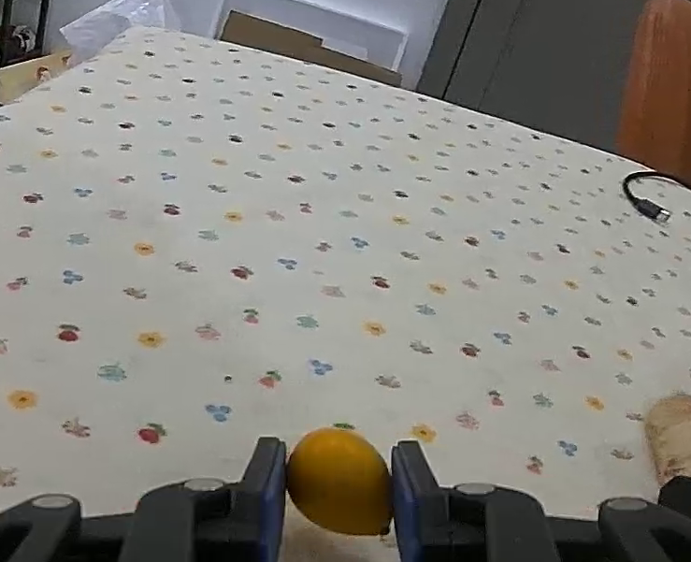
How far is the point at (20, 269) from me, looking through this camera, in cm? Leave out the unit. 22.0
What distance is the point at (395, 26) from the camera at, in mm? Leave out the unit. 1644
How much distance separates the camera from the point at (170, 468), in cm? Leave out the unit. 17.5
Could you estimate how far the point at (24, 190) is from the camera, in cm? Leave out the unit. 25.8
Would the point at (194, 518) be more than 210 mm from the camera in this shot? Nope.
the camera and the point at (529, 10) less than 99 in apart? Yep.
